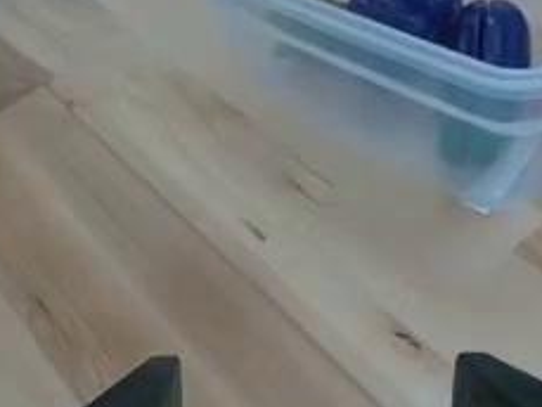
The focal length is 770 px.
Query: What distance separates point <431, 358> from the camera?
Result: The camera is 262 mm from point <431, 358>.
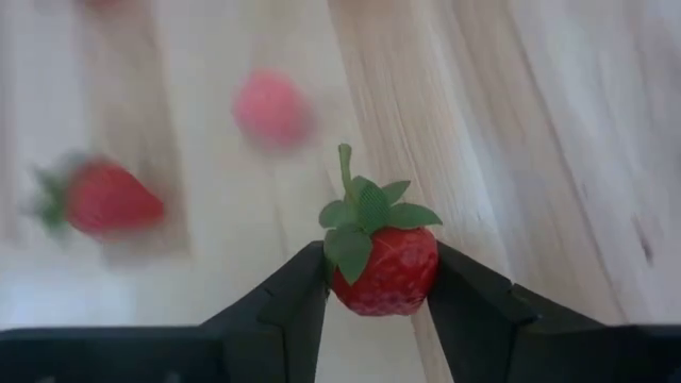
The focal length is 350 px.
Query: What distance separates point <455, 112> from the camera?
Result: The camera is 152 mm from point <455, 112>.
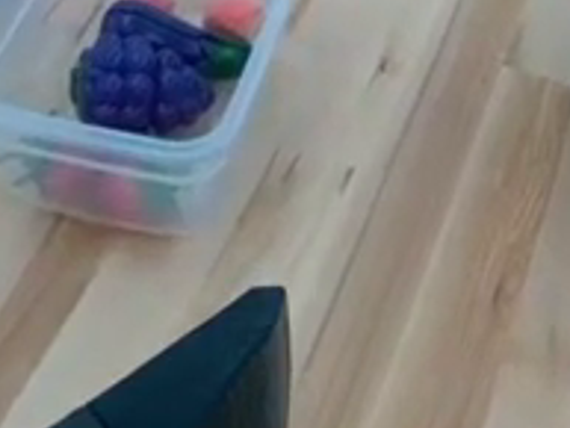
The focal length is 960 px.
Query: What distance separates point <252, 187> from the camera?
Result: The camera is 453 mm from point <252, 187>.
